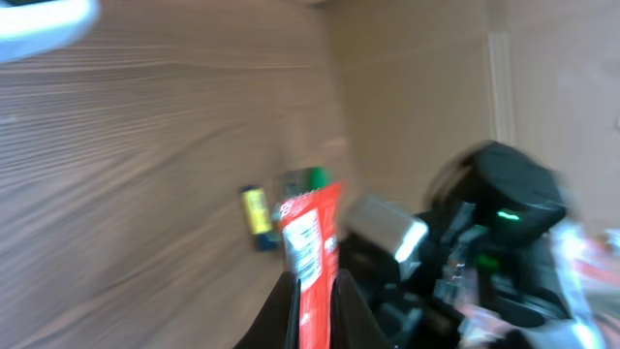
camera-to-point (420, 303) distance: 0.203 m
point (95, 196) distance from lens: 0.319 m
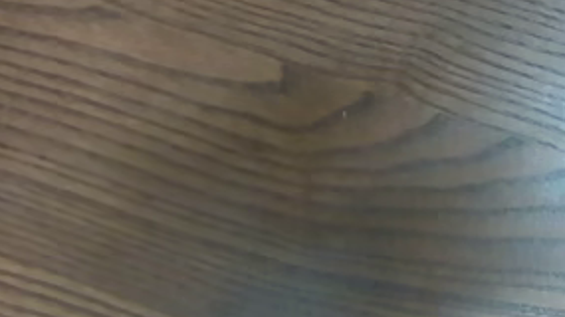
camera-to-point (308, 185) distance: 0.278 m
point (540, 28) distance from lens: 0.251 m
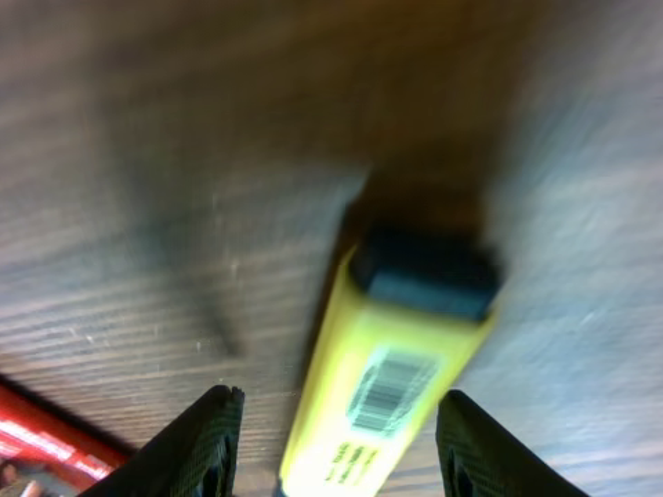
camera-to-point (258, 417) distance: 0.121 m
point (528, 257) distance from lens: 0.076 m
